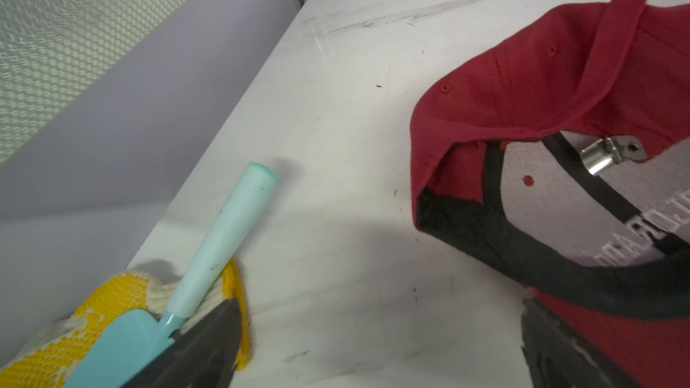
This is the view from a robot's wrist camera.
Along the hand's own axes, what displacement gets it to the cap? Answer in a sentence.
Answer: I'd say 148 millimetres right, 6 millimetres up and 111 millimetres forward.
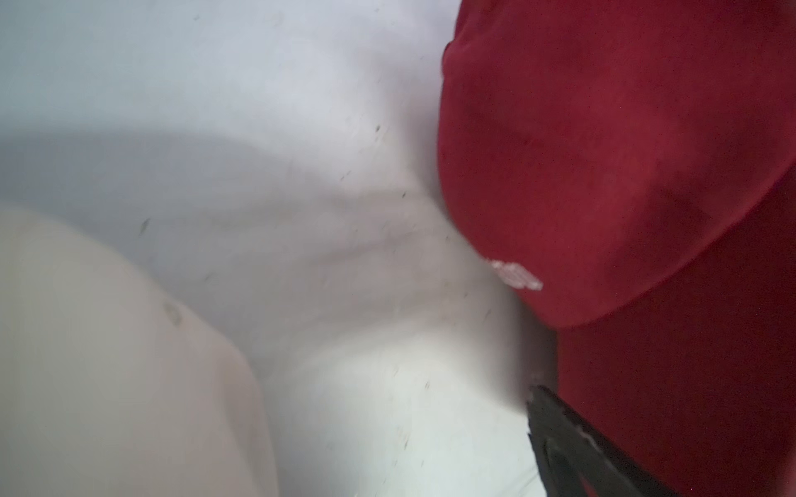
Along the hand's own axes, what displacement gets it to the red cap? Answer in a sentence.
Answer: I'd say 74 millimetres right, 86 millimetres up and 18 millimetres forward.
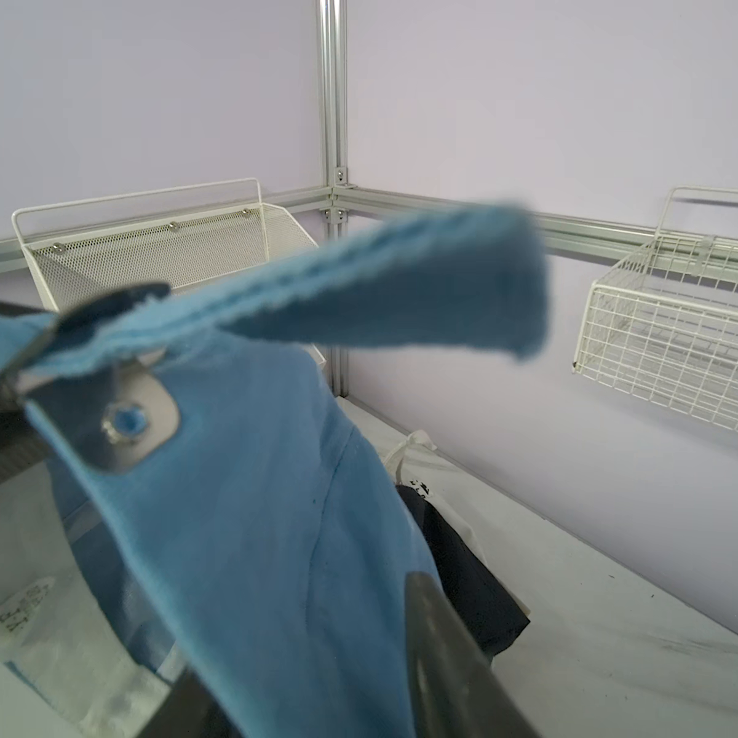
Along the hand's own axes, what displacement gets it to the dark cloth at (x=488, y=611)? Answer in a sentence.
Answer: I'd say 156 millimetres right, 309 millimetres down and 206 millimetres forward.
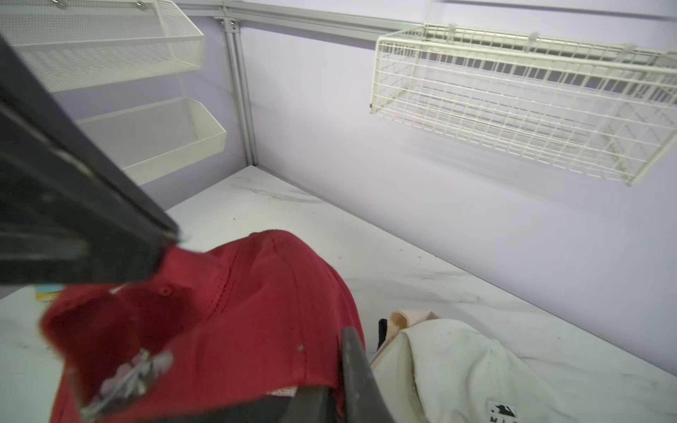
Along the hand's own axes, what displacement gets it to the baseball cap at (x=447, y=376)? Answer in a sentence.
Answer: I'd say 145 millimetres right, 231 millimetres down and 120 millimetres forward.
